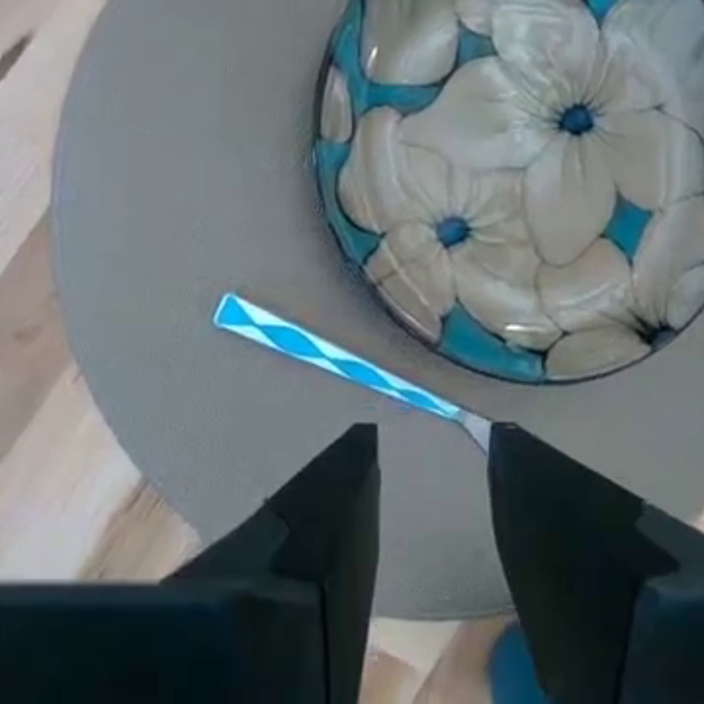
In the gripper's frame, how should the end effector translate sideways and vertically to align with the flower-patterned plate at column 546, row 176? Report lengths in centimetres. Right 7.1cm, then up 2.7cm.
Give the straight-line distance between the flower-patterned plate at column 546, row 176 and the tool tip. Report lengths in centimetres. Roughly 23.2cm.
